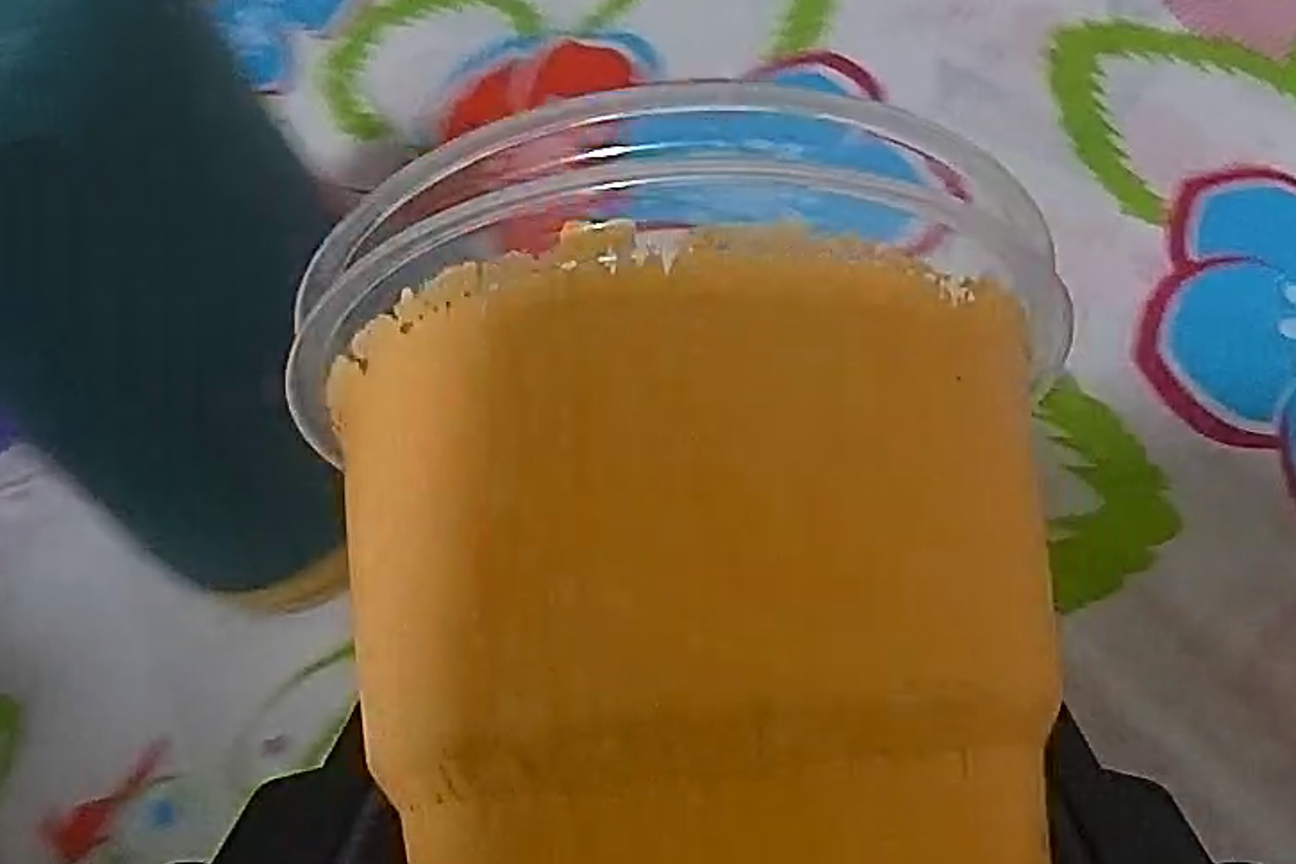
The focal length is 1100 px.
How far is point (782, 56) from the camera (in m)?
0.228
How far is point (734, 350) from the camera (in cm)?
7.8
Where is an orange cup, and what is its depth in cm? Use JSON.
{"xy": [718, 697], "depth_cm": 7.2}
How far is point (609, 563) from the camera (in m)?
0.075
